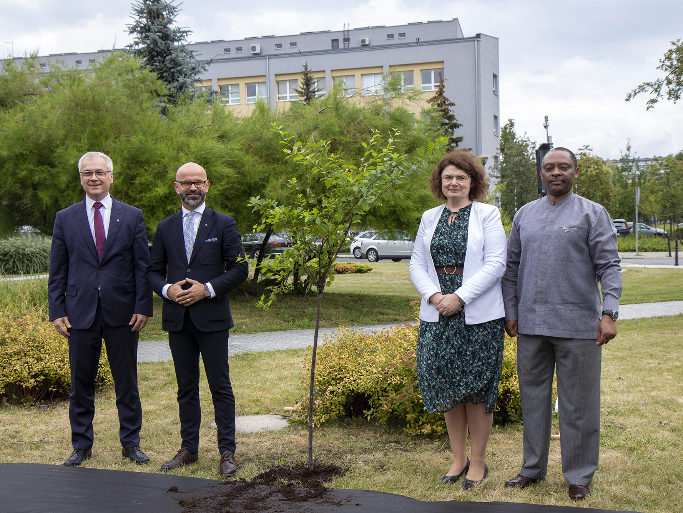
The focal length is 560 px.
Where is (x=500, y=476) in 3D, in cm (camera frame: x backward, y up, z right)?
(-384, -151, 109)

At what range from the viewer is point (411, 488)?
3664 mm

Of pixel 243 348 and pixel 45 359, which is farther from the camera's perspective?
pixel 243 348

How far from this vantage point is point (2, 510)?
2.99 metres

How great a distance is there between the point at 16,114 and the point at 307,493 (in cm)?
980

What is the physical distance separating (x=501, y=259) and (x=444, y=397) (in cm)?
96

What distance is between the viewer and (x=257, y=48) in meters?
53.0

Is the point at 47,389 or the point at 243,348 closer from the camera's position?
the point at 47,389

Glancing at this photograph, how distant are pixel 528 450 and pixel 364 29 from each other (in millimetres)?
52831

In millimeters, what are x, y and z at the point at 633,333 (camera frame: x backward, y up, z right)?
(-9380, -1287, 4891)

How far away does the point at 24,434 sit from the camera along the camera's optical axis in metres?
4.88

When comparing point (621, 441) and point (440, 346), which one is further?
point (621, 441)

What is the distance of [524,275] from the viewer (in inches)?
144

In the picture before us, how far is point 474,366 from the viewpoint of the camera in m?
3.56

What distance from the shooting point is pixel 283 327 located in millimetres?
10846

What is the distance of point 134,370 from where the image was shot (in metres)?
4.30

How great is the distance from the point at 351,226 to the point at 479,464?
1838mm

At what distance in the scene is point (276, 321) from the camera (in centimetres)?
1136

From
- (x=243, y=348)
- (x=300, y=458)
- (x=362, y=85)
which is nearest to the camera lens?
(x=300, y=458)

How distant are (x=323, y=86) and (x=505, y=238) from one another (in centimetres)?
3816

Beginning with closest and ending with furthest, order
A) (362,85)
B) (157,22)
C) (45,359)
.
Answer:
1. (45,359)
2. (157,22)
3. (362,85)

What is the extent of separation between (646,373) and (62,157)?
9.53 m

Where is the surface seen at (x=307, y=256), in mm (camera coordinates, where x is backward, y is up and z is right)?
(-3870, -3, -238)
